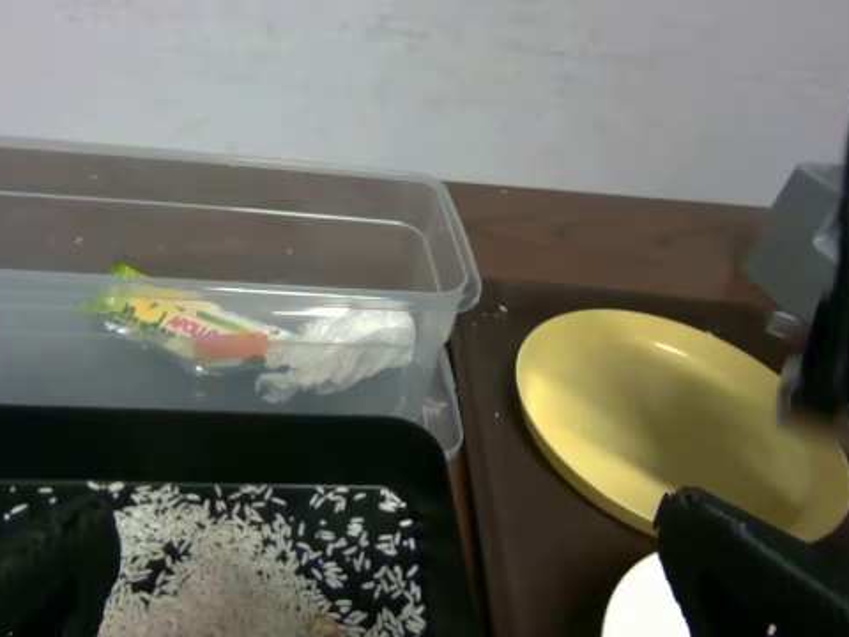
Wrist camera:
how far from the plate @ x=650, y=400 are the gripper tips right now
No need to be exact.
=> Approximately 316 mm
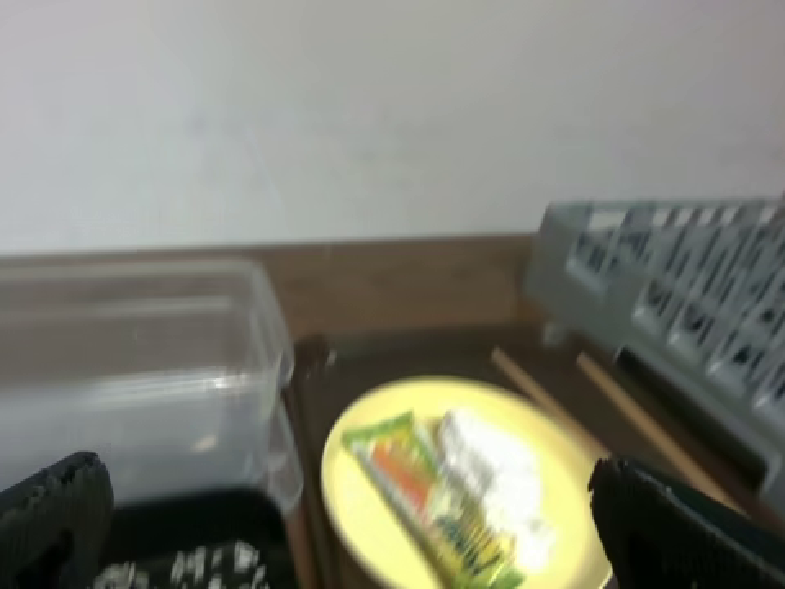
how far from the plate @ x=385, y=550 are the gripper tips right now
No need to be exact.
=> Approximately 237 mm
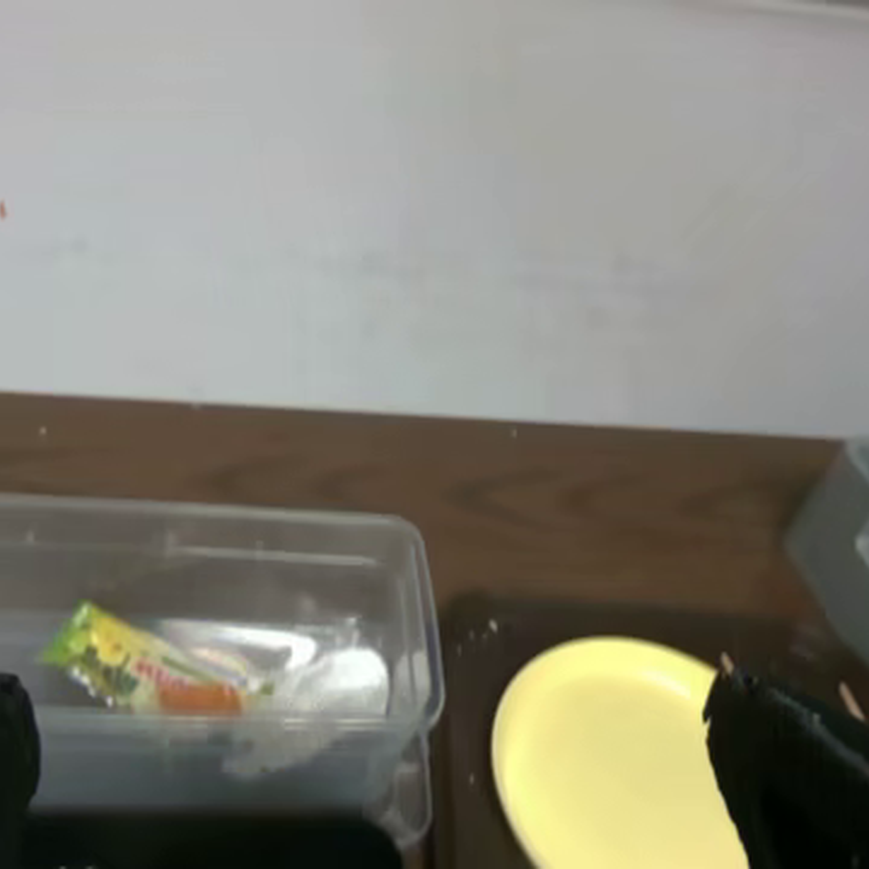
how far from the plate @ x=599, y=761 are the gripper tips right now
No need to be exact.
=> Approximately 413 mm
